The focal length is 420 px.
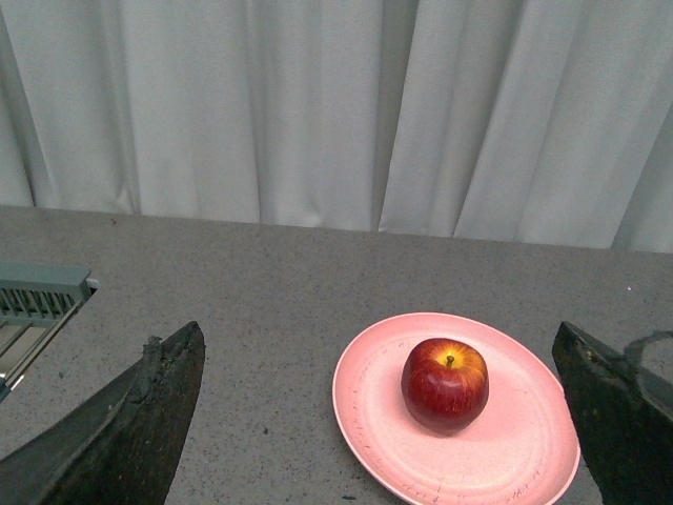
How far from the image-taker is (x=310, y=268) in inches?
24.01

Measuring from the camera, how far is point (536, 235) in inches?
27.54

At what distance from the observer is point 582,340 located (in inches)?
3.52

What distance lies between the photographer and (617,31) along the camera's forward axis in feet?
1.731

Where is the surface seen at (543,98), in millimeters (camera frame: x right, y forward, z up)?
(282, 566, 218)

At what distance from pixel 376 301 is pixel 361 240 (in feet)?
0.507

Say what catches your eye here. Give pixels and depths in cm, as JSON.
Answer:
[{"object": "grey ribbed fixture", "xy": [37, 300], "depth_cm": 57.9}, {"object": "apple", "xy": [445, 383], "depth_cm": 35.2}, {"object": "plate", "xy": [526, 442], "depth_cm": 38.2}]

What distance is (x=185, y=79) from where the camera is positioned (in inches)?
23.41

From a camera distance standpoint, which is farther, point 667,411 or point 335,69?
point 335,69

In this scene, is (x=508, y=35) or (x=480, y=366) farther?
(x=508, y=35)

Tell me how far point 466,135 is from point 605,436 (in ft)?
1.945

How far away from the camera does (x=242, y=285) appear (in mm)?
570

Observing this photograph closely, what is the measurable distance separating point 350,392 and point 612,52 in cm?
54.4

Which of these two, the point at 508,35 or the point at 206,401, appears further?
the point at 508,35

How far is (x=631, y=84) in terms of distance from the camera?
22.04 inches

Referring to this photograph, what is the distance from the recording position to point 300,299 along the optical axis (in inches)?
21.70

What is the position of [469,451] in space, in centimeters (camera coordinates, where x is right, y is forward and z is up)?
(11.9, 37.2, -17.2)

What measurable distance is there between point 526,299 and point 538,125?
9.62 inches
